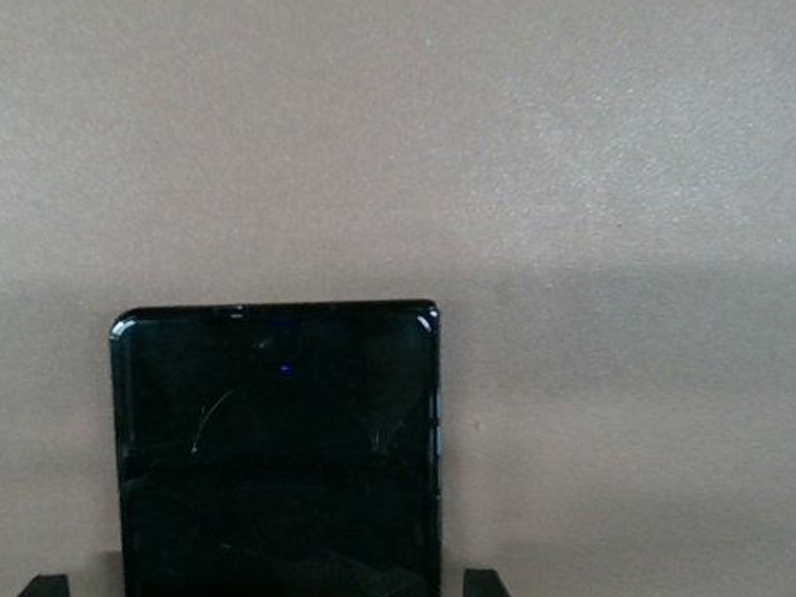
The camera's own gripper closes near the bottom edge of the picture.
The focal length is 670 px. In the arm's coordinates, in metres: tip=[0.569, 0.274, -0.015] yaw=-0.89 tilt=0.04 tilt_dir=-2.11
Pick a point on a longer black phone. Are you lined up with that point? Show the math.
Longer black phone: at (278, 425)
Spot straight below the gripper: (270, 584)
Error right in the image ≈ 0.004 m
Error up in the image ≈ 0.044 m
Image right, in the arm's axes = (cos(yaw), sin(yaw)) = (cos(-0.89), sin(-0.89)) = (0.629, -0.777)
Image up, in the arm's axes = (-sin(yaw), cos(yaw)) = (0.777, 0.629)
Move = error right × image right + error up × image up = 0.004 × (0.629, -0.777) + 0.044 × (0.777, 0.629) = (0.037, 0.025) m
Target = tip + move = (0.569, 0.274) + (0.037, 0.025) = (0.606, 0.299) m
Length of the move = √(0.037² + 0.025²) = 0.045 m
Lined up (within 0.02 m)? 0.045 ≥ 0.02, so no
